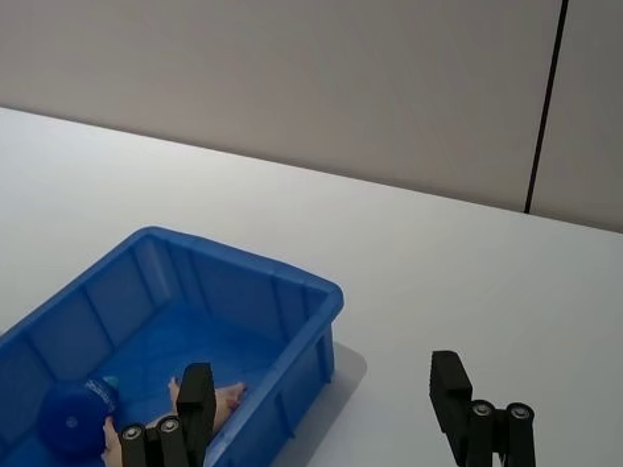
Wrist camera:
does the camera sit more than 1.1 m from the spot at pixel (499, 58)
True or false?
false

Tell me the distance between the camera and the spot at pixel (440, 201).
around 0.51 m

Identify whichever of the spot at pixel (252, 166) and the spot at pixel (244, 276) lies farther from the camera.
the spot at pixel (252, 166)

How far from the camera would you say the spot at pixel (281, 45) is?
around 0.53 m

